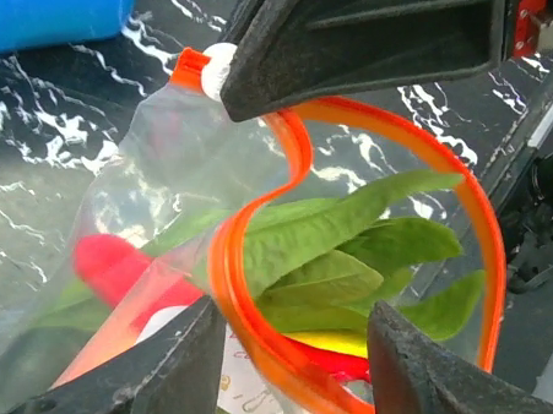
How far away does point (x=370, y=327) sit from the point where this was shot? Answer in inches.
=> That's 5.3 in.
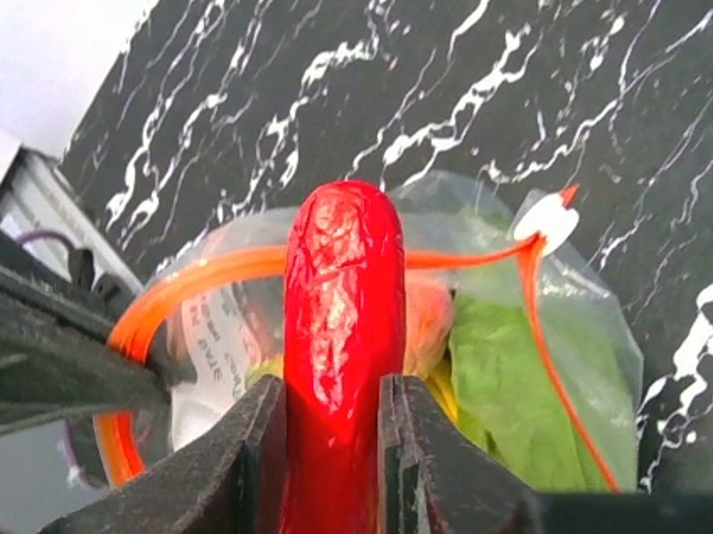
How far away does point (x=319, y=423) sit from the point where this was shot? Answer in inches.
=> That's 5.6 in.
